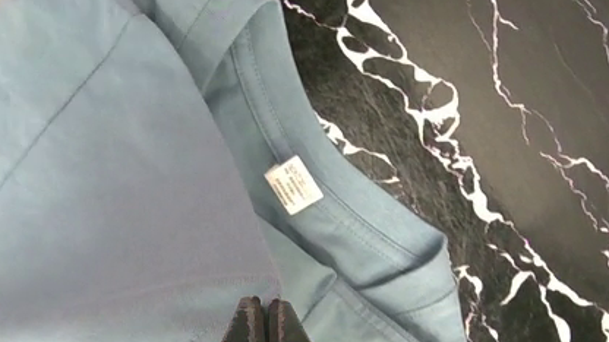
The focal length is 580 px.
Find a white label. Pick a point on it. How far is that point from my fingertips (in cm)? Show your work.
Where the fingertips would meet: pixel (266, 313), depth ≈ 14.9 cm
White label: pixel (292, 181), depth ≈ 29.0 cm
Ahead = object depth - fingertip depth = 29.0 - 14.9 = 14.1 cm
Right of the fingertips ≈ 1.1 cm
Down from the fingertips ≈ -4.8 cm
Distance = √(ahead² + right² + down²) = √(14.1² + 1.1² + (-4.8)²) = 14.9 cm
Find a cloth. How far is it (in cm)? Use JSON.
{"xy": [57, 240], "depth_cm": 25.8}
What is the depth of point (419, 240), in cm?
30.8
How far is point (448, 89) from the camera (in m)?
0.290
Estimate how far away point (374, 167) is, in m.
0.301
